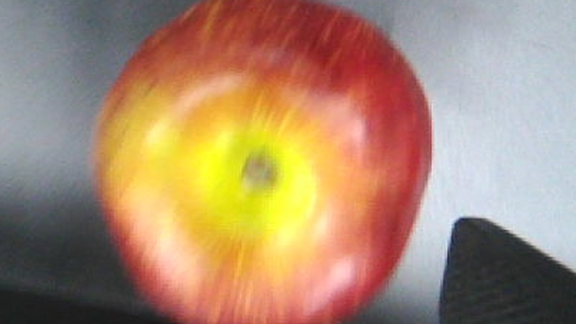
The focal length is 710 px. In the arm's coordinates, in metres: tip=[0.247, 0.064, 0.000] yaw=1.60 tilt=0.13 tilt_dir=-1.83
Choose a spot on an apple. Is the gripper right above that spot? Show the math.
Apple: at (263, 167)
Spot straight below the gripper: (196, 225)
Gap right in the image ≈ 0.011 m
Gap up in the image ≈ 0.013 m
Image right, in the arm's axes = (cos(yaw), sin(yaw)) = (cos(1.60), sin(1.60)) = (-0.029, 1.000)
Image up, in the arm's axes = (-sin(yaw), cos(yaw)) = (-1.000, -0.029)
Move = gap right * image right + gap up * image up = 0.011 * (-0.029, 1.000) + 0.013 * (-1.000, -0.029) = (-0.013, 0.011) m
Goal = tip + move = (0.247, 0.064) + (-0.013, 0.011) = (0.234, 0.075) m
Distance to move = sqrt((-0.013)^2 + 0.011^2) = 0.017 m
Lined up (within 0.02 m)? 0.017 < 0.02, so yes
